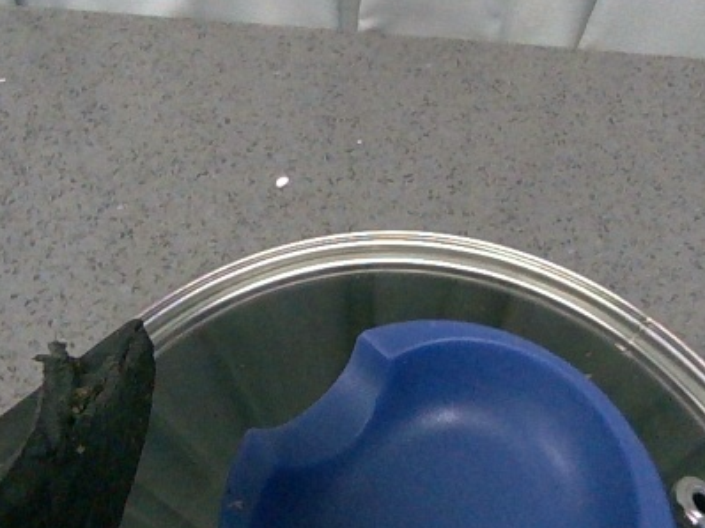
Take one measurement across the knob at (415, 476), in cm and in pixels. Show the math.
True span ≈ 5.7 cm
Opposite edges: (227, 476), (658, 476)
Span in pixels = 658 − 227 = 431 px
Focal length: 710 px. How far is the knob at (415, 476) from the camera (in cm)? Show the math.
Depth = focal length × true span ÷ span in pixels = 710 × 5.7 ÷ 431 = 9.4 cm
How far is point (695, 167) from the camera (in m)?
0.34
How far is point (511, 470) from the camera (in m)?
0.10
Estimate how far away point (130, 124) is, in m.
0.33
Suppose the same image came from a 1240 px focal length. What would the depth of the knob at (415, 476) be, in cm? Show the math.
Depth = focal length × true span ÷ span in pixels = 1240 × 5.7 ÷ 431 = 16.4 cm
